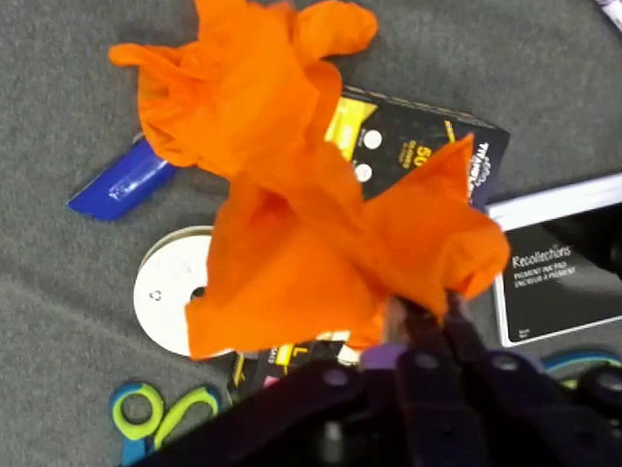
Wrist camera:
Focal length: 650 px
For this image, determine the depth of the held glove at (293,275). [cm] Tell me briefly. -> The held glove at (293,275) sits about 16.4 cm away.
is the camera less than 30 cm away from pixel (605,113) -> no
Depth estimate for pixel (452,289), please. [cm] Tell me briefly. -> Looks like 15.8 cm.
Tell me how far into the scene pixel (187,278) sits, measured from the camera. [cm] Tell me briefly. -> Roughly 46.8 cm from the viewpoint.
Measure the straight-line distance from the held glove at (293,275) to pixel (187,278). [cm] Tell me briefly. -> Roughly 31.7 cm.
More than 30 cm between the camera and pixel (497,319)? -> yes
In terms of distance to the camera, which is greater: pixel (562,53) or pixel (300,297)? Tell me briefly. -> Pixel (562,53) is deeper.
